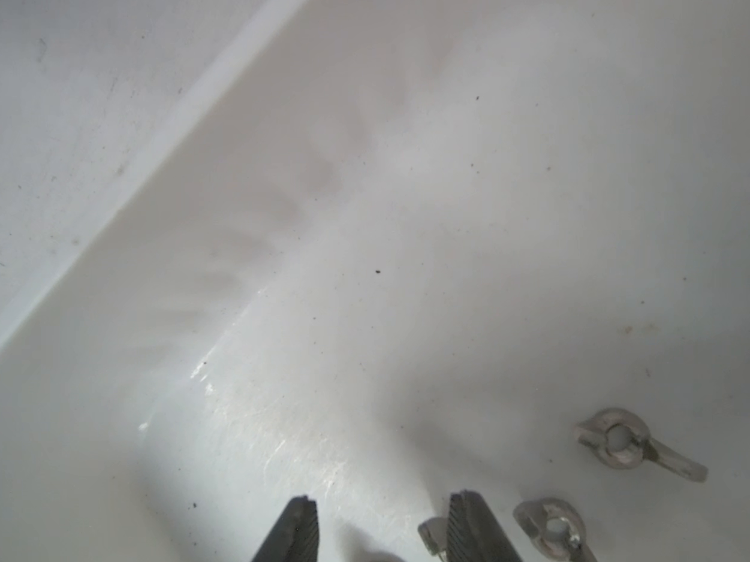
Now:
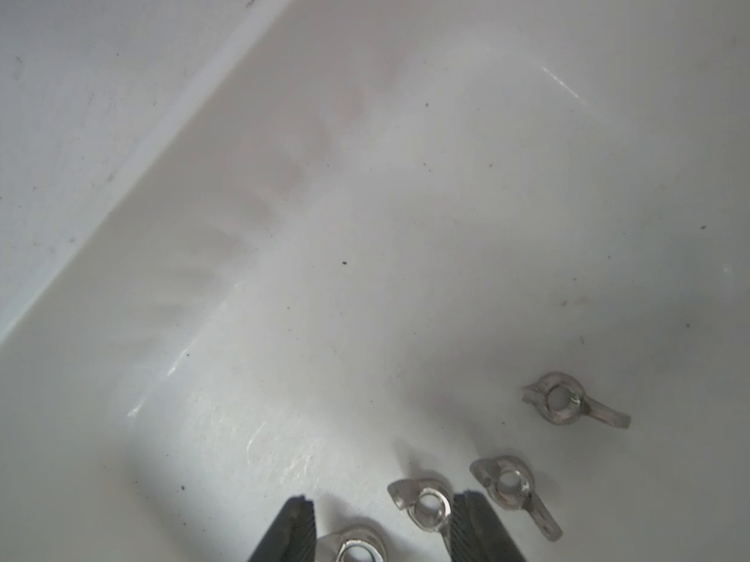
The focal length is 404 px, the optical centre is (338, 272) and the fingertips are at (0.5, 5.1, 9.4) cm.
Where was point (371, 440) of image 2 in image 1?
[400, 470]
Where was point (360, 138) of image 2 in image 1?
[400, 133]
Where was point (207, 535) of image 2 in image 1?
[218, 557]
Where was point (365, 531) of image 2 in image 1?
out of view
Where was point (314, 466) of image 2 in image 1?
[336, 493]
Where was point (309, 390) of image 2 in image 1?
[335, 410]
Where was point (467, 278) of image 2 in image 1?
[516, 295]
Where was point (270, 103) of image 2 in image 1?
[302, 93]
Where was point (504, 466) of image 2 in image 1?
[551, 511]
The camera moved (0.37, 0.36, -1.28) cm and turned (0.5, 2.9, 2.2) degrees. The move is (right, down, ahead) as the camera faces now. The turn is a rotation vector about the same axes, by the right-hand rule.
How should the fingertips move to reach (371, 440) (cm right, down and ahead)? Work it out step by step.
Match in image 1: (400, 470)
Lens distortion: small
Corrected for the turn = (400, 470) rotated by (-0.5, -2.9, -2.2) degrees = (387, 471)
Parallax in y = 471 - 440 = 31 px
Pixels from centre = 471 - 272 = 199 px
Depth = (focal length * move down - pixels from centre * move ahead) / parallax = (404 * 0.36 - 199 * (-1.28)) / 31 = (145.44 - (-254.72)) / 31 = 400.16 / 31 = 12.9 cm
Right of the camera ≈ 1.1 cm
Down from the camera ≈ 5.0 cm
Offset = (right, down, depth) - fingertips = (1.1, 5.0, 12.9) - (0.5, 5.1, 9.4) = (0.6, -0.1, 3.5) cm
Is that point where the fingertips would close? no
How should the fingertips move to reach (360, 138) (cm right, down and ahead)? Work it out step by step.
Match in image 1: (400, 133)
Lens distortion: small
Corrected for the turn = (400, 133) rotated by (-0.5, -2.9, -2.2) degrees = (374, 136)
Parallax in x = 374 - 360 = 14 px
Pixels from centre = 374 - 338 = 36 px
Depth = (focal length * move right - pixels from centre * move ahead) / parallax = (404 * 0.37 - 36 * (-1.28)) / 14 = (149.48 - (-46.08)) / 14 = 195.56 / 14 = 14.0 cm
Right of the camera ≈ 0.8 cm
Down from the camera ≈ -4.3 cm
Offset = (right, down, depth) - fingertips = (0.8, -4.3, 14.0) - (0.5, 5.1, 9.4) = (0.3, -9.4, 4.6) cm
Is that point where the fingertips would close? no
